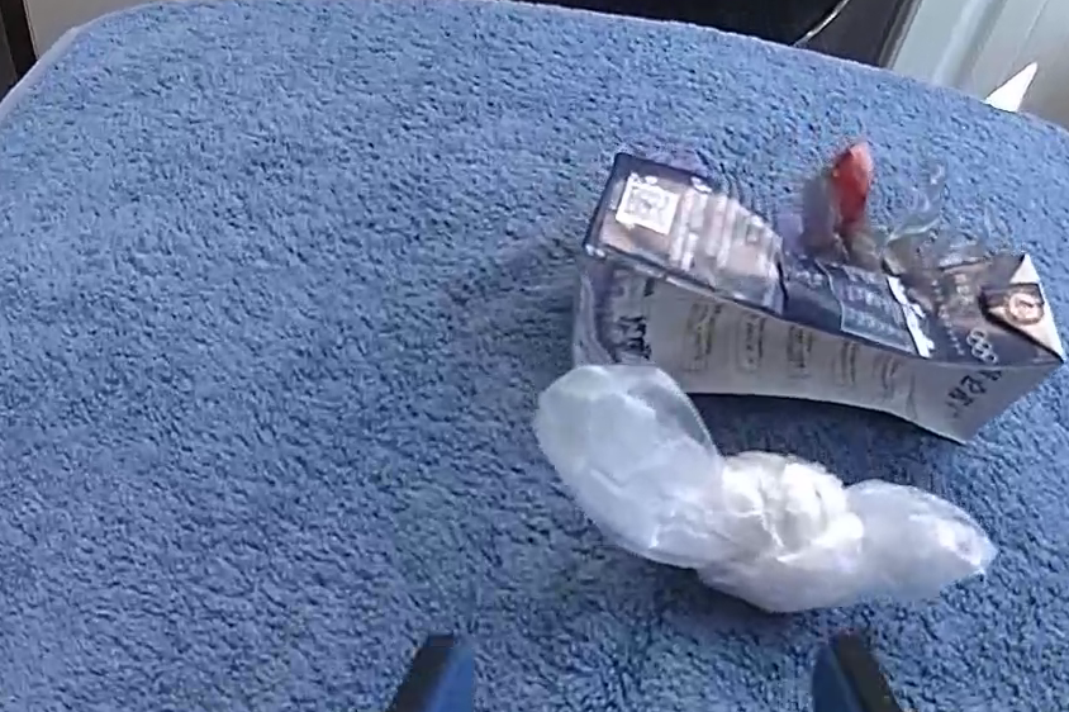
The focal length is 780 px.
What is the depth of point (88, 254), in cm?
20.1
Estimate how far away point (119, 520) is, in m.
0.161
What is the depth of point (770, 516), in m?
0.166
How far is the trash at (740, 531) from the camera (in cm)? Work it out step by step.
True span ≈ 3.2 cm
Opposite edges: (715, 587), (776, 455)
Span in pixels = √((776 - 715)² + (587 - 455)²) = 145 px
Distance = focal length × true span / span in pixels = 780 × 3.2 / 145 = 17.2 cm
